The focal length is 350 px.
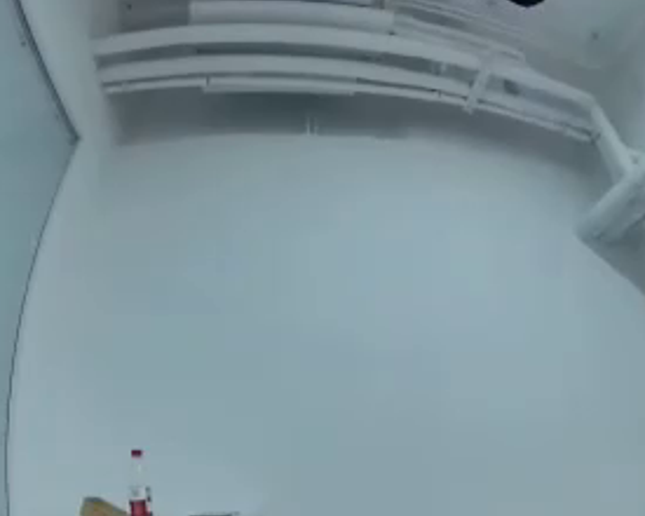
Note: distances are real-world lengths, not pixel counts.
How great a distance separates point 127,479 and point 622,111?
3.323m

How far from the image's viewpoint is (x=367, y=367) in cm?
136.4

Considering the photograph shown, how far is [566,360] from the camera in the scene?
1390 mm

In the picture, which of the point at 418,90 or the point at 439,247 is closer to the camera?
the point at 439,247

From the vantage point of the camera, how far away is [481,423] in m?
1.234

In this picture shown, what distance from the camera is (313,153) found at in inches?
78.19

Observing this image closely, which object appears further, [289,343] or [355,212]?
[355,212]

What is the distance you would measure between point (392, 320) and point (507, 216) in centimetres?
96.3

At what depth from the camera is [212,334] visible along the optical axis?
4.688 ft

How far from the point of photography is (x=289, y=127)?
2093 millimetres

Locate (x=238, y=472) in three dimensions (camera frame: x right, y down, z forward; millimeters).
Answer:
(-340, 744, 1146)

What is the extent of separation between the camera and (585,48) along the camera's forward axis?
204.3 centimetres

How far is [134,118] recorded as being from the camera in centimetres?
212.4

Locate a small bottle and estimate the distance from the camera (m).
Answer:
[137,481], 0.858 m

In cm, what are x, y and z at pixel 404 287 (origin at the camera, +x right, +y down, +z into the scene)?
(36.2, 12.4, 156.6)

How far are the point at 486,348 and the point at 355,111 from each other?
1.609 metres

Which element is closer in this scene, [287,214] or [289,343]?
[289,343]

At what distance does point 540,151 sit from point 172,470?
9.107 feet
